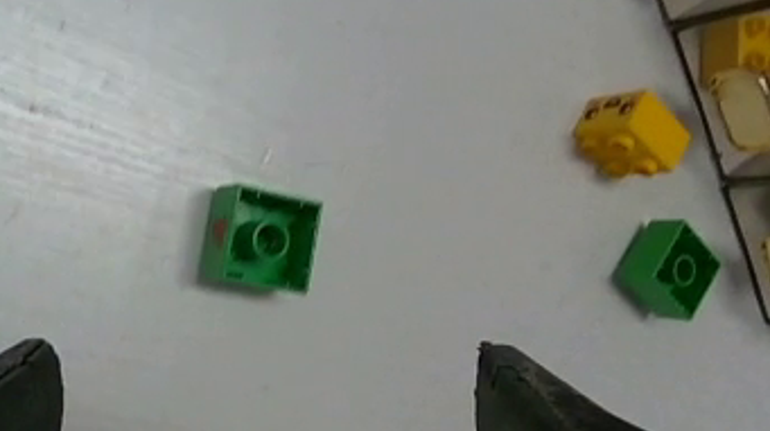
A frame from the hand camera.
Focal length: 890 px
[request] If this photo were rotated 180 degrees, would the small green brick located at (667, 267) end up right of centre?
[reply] No
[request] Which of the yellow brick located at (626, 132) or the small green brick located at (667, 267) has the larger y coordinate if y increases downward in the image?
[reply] The small green brick
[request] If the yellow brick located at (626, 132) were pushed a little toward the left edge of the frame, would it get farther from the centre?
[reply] No
